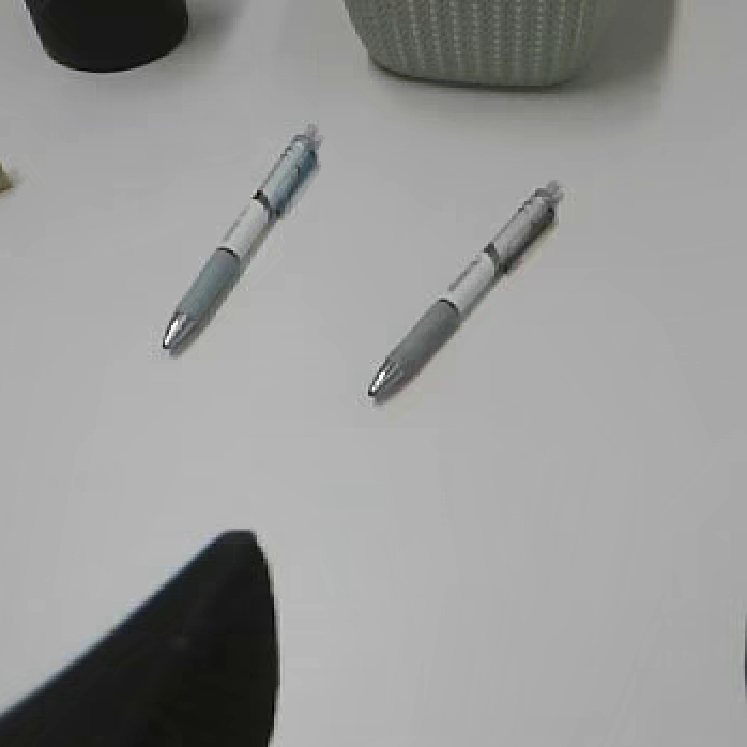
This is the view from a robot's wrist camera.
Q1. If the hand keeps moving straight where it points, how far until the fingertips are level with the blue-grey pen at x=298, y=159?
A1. 40.4 cm

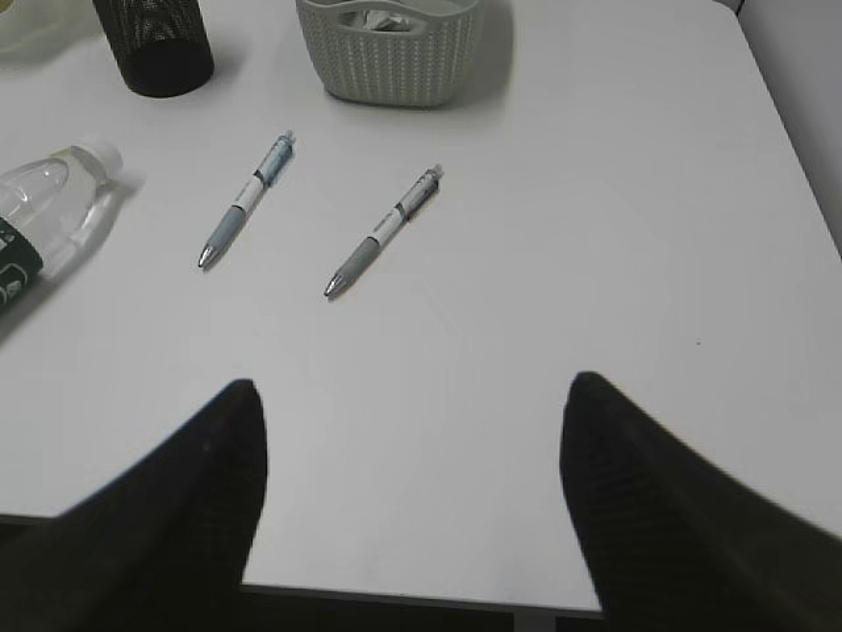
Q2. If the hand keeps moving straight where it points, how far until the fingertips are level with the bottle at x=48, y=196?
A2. 32.8 cm

